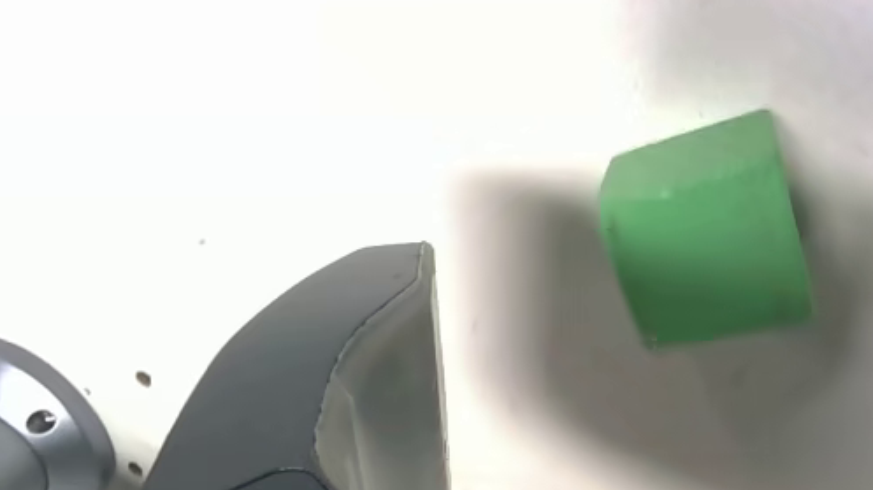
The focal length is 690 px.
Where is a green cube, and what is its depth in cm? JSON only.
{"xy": [696, 206], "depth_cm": 15.1}
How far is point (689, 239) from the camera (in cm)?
15.6
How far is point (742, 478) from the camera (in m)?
0.228
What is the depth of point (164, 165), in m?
0.242
